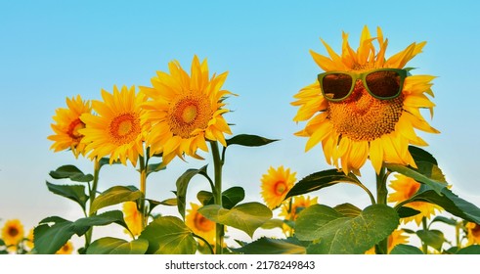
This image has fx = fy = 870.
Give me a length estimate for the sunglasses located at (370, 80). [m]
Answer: Maybe 0.14 m.
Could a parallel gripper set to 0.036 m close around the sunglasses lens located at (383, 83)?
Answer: no
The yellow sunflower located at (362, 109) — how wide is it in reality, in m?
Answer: It measures about 0.25 m.
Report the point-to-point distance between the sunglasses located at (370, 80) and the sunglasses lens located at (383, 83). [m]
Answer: About 0.02 m apart.
